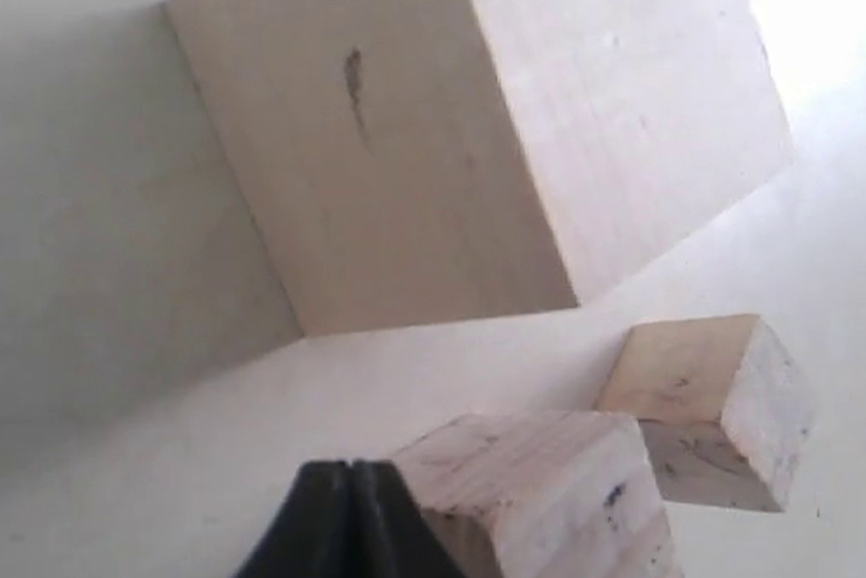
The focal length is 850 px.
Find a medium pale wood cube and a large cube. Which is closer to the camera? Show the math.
Medium pale wood cube: pixel (543, 505), depth ≈ 16.2 cm
Large cube: pixel (477, 117), depth ≈ 13.1 cm
Depths: 13.1 < 16.2
Answer: large cube
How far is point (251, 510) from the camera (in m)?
0.181
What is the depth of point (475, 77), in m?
0.129
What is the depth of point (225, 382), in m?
0.180
